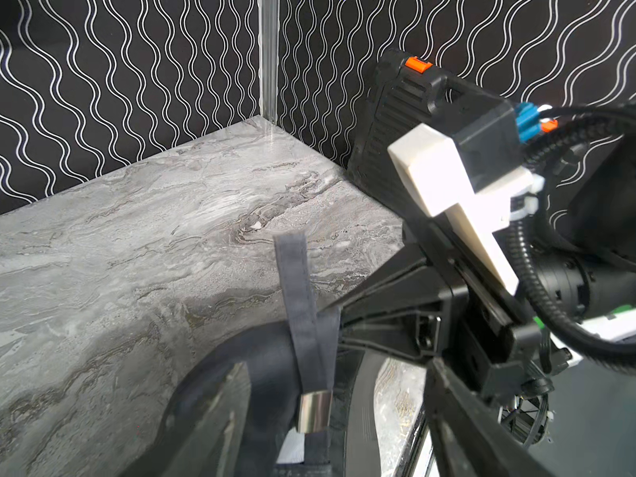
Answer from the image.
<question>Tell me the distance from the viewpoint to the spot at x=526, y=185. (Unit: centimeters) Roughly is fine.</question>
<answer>11 centimeters</answer>
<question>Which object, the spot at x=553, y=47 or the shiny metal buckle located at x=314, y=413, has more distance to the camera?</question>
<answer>the spot at x=553, y=47</answer>
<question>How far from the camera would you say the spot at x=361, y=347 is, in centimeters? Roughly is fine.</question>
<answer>17 centimeters</answer>
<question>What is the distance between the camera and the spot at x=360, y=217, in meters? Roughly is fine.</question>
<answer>0.60 meters</answer>
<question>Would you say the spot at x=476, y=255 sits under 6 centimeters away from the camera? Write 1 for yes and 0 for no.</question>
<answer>0</answer>
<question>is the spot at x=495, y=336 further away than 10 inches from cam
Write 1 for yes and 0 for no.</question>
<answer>0</answer>
